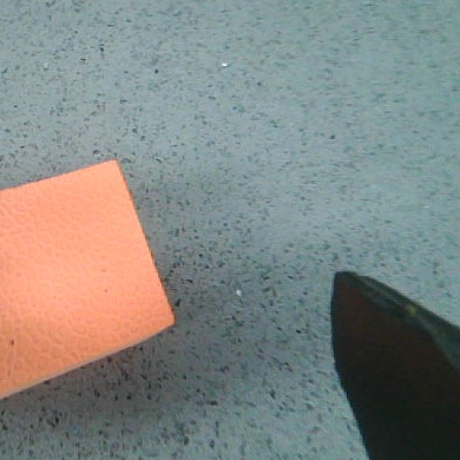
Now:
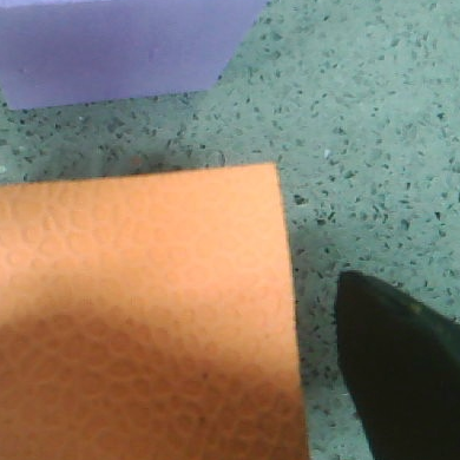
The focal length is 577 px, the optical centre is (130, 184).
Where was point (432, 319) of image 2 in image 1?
on the gripper
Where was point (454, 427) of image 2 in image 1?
on the gripper
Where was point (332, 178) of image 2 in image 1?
out of view
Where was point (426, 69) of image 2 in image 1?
out of view
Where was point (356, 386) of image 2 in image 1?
on the gripper
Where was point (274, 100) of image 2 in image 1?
out of view
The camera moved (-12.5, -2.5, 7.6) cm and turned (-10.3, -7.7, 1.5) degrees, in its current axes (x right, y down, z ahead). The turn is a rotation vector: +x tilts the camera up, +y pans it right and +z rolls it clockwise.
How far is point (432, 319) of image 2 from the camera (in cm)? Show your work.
In image 1: it moves with the camera, so can't triangulate
Estimated depth ≈ 8.1 cm
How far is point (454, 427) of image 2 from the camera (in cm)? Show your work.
In image 1: it moves with the camera, so can't triangulate
Estimated depth ≈ 7.3 cm
